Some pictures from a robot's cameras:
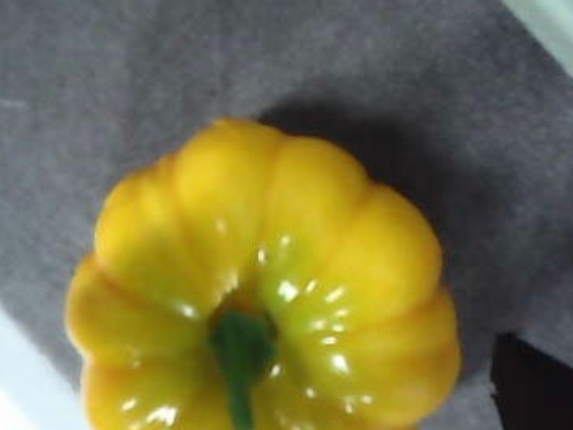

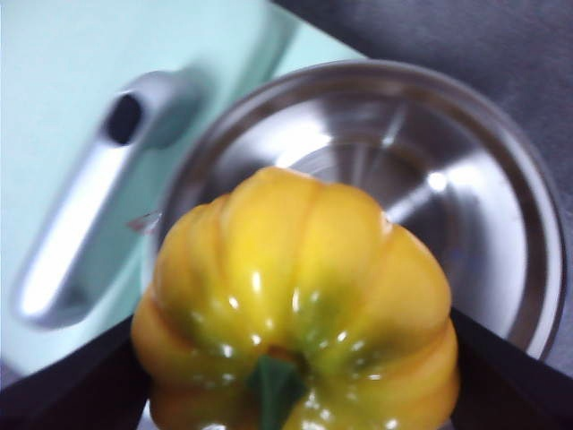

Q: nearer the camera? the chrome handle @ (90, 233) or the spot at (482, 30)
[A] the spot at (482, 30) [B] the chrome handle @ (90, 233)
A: [B]
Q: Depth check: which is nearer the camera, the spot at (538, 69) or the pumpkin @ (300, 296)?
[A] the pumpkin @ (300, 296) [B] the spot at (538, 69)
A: [A]
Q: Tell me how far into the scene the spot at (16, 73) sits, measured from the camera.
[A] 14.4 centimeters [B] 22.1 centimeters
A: [B]
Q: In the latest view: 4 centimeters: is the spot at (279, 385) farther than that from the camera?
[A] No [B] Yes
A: [B]
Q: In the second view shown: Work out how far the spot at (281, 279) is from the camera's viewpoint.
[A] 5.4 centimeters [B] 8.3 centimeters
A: [B]
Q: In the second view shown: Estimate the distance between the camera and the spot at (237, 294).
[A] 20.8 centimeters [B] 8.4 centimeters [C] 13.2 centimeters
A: [B]
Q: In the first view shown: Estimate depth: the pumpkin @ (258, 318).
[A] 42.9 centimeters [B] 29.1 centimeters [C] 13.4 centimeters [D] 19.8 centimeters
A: [C]
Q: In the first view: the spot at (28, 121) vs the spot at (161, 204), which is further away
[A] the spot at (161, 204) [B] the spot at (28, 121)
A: [B]
